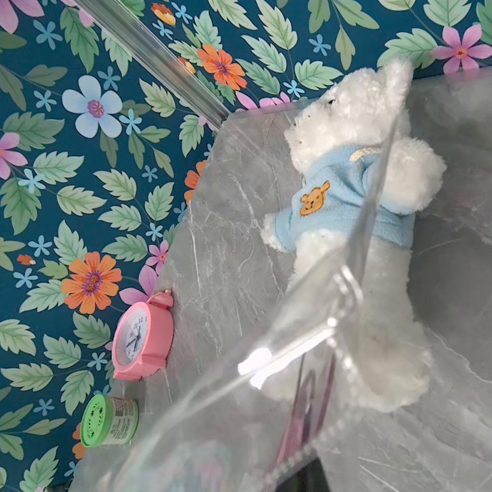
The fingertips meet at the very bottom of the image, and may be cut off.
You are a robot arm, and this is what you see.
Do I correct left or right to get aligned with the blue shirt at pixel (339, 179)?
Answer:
right
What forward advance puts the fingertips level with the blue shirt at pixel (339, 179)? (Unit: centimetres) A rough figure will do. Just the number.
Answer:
24
